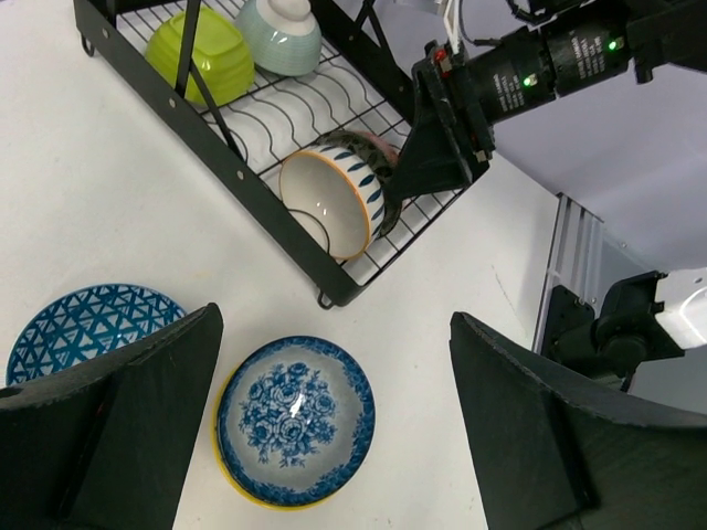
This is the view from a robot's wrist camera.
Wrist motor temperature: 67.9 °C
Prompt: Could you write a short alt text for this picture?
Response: Black robot grippers work around patterned bowls and a rack of dishes on a white table.

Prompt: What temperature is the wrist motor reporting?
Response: The wrist motor is reporting 67.9 °C.

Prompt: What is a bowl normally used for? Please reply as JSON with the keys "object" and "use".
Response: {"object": "bowl", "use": "holding or serving food"}

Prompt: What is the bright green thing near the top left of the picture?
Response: A green bowl

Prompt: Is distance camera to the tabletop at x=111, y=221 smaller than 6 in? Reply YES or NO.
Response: NO

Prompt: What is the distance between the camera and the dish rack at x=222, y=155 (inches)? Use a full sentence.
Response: The distance between the lens and the dish rack at x=222, y=155 is 15.6 in.

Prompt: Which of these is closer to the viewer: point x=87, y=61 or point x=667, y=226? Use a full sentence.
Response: Between point x=667, y=226 and point x=87, y=61, the nearer to the camera turns out to be point x=87, y=61.

